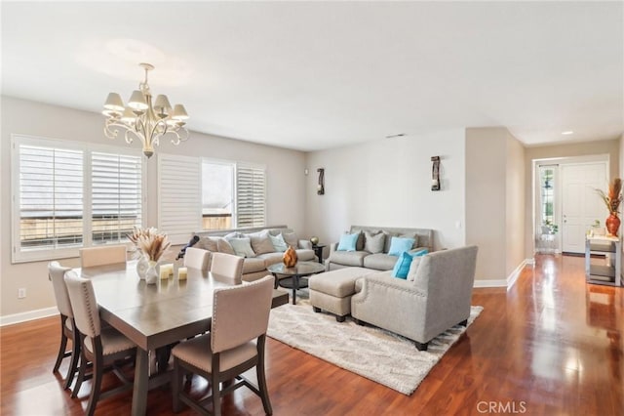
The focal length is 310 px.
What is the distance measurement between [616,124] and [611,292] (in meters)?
2.68

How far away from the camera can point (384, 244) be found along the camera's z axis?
19.3ft

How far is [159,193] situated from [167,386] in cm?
334

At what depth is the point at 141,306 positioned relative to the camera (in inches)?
82.2

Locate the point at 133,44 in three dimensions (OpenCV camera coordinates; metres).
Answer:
(-1.43, -1.30, 2.51)

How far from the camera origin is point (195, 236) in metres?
5.05

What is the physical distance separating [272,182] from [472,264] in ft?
14.9

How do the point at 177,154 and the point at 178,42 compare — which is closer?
the point at 178,42

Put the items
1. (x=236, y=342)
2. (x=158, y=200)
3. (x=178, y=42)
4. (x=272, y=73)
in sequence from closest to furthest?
(x=236, y=342) → (x=178, y=42) → (x=272, y=73) → (x=158, y=200)

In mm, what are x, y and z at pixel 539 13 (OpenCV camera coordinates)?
(1537, -1313, 2119)

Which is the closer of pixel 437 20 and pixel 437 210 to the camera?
pixel 437 20

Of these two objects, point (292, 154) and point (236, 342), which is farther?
point (292, 154)

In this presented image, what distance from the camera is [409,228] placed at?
19.4 ft

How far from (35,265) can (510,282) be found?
7214mm

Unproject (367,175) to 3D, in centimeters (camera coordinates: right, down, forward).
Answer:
(116, -69, 660)

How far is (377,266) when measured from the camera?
17.5 feet

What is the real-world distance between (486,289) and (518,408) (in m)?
3.32

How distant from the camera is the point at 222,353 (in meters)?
2.02

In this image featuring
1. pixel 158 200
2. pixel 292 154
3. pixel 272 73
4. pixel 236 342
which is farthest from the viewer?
pixel 292 154

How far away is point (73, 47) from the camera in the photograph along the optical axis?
256cm

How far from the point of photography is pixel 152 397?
2.36m

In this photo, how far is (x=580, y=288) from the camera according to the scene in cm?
523

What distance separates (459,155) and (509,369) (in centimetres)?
360
